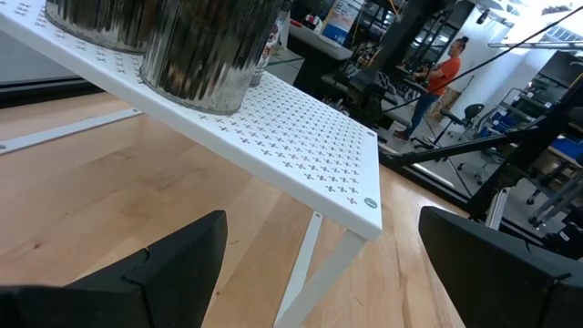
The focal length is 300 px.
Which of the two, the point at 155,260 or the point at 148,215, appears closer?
the point at 155,260

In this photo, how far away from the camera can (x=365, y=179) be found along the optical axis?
0.770 feet

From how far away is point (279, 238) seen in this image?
0.35 m

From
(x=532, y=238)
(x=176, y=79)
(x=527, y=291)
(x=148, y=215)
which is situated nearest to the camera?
(x=527, y=291)

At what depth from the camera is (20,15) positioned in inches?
7.90

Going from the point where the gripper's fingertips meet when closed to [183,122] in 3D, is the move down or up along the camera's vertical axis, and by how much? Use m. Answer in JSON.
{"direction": "up", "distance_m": 0.048}

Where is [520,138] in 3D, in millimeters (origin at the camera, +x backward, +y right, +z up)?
(-651, 506, 62)

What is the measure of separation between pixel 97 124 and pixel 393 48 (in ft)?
1.92

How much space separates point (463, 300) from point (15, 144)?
390 mm

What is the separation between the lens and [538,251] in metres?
0.07

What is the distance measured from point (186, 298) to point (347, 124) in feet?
0.99

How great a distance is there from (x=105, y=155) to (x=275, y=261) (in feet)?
0.74

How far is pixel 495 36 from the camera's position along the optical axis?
10.160 ft

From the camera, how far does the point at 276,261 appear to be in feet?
1.04

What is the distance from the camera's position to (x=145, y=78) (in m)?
0.20

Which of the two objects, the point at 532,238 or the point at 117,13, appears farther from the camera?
the point at 532,238

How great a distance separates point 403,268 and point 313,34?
106.8cm

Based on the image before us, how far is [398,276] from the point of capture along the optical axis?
0.39 m

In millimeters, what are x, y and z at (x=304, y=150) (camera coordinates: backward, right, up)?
(-227, 8, 12)

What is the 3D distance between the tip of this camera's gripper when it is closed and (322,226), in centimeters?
30.6

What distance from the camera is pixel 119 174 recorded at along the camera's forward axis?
319 mm

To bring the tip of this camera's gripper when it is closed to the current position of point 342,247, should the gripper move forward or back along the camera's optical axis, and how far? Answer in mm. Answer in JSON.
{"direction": "forward", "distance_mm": 86}

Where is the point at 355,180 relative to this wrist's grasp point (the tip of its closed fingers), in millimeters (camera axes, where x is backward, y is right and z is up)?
(-113, 36, 9)

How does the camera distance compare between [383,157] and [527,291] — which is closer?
[527,291]

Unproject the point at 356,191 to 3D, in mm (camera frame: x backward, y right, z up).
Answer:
(-208, 44, -18)

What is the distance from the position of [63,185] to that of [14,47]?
27.5 centimetres

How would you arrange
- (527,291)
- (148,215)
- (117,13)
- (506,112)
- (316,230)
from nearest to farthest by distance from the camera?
(527,291) < (117,13) < (148,215) < (316,230) < (506,112)
